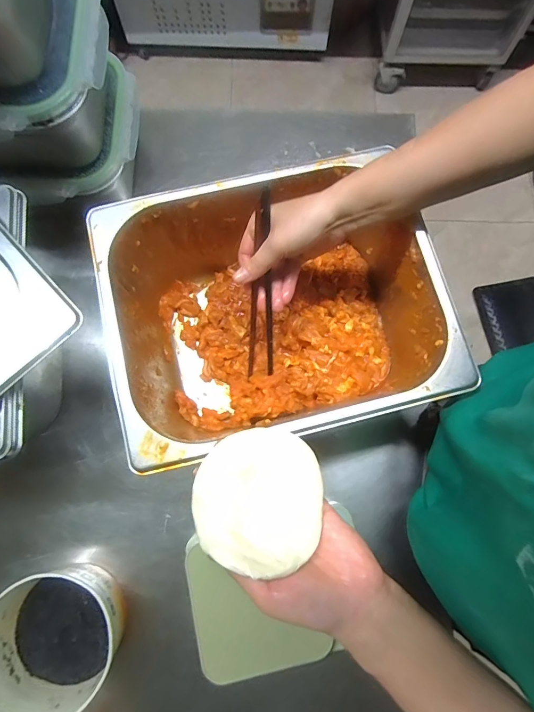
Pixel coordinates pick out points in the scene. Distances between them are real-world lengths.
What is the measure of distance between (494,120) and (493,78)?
65.04 inches

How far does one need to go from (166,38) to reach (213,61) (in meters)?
0.205

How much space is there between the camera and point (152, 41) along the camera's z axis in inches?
61.79

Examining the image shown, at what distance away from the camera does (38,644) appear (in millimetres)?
412

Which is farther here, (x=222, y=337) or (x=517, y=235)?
(x=517, y=235)

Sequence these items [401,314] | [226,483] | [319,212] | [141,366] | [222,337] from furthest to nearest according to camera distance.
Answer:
1. [222,337]
2. [401,314]
3. [141,366]
4. [319,212]
5. [226,483]

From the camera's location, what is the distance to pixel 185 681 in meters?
0.416

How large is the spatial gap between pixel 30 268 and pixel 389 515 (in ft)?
1.532

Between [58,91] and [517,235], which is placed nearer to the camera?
[58,91]

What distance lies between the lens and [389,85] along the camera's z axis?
154.1 cm

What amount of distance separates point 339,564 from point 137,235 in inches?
14.09

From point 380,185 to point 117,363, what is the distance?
0.282 m

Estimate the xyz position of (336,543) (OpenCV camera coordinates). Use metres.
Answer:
(0.052, 0.141, 0.291)

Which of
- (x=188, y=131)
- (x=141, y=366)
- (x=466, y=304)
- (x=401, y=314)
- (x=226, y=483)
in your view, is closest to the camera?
(x=226, y=483)

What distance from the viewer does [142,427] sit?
340mm

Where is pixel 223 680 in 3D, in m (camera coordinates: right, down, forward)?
(-0.044, 0.326, 0.389)

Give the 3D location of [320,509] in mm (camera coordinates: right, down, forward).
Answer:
(42, 121, 305)

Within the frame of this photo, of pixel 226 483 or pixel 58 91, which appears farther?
pixel 58 91

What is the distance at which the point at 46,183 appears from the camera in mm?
452

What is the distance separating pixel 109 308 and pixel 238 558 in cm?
24.5

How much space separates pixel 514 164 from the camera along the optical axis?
0.319 m

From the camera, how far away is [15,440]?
340 millimetres

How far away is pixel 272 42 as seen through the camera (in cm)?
156.0
